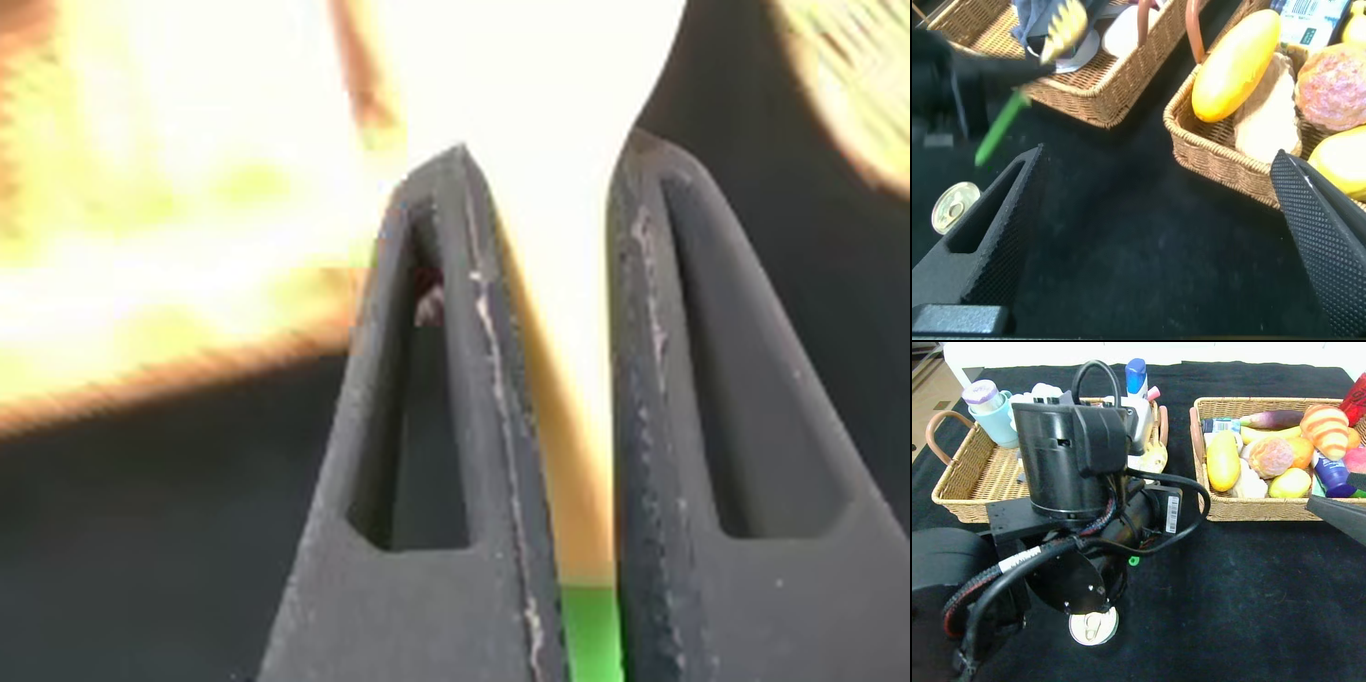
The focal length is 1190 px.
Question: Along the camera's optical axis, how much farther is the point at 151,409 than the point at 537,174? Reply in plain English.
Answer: Roughly 13.0 centimetres.

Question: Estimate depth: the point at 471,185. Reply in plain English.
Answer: Maybe 11.3 centimetres.

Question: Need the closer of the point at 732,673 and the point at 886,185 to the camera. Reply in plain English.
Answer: It looks like the point at 732,673 is nearer.

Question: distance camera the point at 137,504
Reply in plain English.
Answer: The point at 137,504 sits about 24.0 centimetres away.

